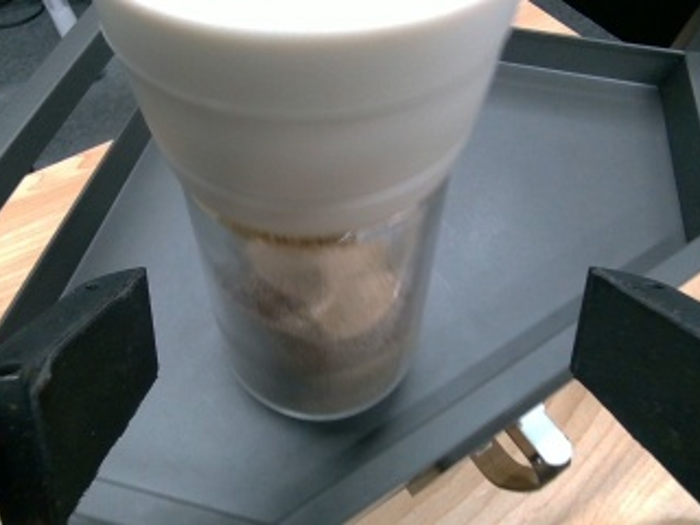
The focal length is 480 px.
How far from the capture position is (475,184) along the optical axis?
22.4 centimetres

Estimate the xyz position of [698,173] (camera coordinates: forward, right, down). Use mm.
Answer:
(210, 146, -37)

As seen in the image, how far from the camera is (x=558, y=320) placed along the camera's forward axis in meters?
0.187

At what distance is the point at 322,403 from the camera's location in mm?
147

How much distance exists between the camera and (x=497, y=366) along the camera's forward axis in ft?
0.580

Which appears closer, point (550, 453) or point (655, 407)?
point (655, 407)

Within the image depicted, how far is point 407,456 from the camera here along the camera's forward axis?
13.8 cm

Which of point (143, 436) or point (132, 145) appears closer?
point (143, 436)

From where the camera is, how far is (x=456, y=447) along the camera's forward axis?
14.2 cm

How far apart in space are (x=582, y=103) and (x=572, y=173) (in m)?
0.053

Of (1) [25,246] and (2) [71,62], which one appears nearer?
(2) [71,62]

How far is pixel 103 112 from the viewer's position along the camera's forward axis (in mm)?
1382

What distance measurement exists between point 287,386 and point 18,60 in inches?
76.27

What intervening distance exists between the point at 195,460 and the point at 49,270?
0.096 m

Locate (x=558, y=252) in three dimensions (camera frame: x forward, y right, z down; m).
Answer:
(0.204, 0.087, -0.004)

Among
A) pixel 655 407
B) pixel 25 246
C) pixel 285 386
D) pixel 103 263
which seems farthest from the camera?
pixel 25 246

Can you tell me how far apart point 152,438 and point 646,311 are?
14.8 centimetres

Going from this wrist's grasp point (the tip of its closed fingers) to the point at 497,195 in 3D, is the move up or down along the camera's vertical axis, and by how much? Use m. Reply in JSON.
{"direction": "up", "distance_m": 0.038}

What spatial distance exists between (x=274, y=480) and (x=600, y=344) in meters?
0.108

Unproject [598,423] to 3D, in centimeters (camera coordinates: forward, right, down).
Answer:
(29.6, 14.9, 9.7)

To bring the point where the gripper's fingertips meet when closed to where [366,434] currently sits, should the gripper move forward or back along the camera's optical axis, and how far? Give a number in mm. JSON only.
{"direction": "forward", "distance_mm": 48}

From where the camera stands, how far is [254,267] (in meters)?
0.104

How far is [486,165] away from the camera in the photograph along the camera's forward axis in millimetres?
230

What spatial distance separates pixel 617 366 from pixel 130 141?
0.213 metres

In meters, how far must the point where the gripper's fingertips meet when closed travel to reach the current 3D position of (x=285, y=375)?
0.040

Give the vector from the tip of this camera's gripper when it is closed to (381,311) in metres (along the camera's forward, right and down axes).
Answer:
(0.009, 0.007, 0.005)

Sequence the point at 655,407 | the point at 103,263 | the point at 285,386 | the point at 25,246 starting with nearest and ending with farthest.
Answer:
the point at 655,407 → the point at 285,386 → the point at 103,263 → the point at 25,246
